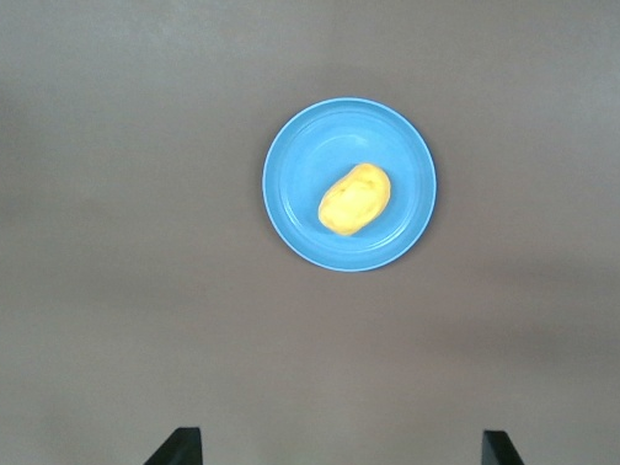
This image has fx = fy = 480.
So between the plate @ <295, 178> and the potato @ <356, 199>, which one is the smaller item in reality? The potato.
Express, in the camera's frame, the shift needed to bring the potato @ <356, 199> to the location of the plate @ <295, 178>: left/right, up/down, forward/back. Give it in mm. Left 73 millimeters, up 30 millimeters, forward 40 millimeters.
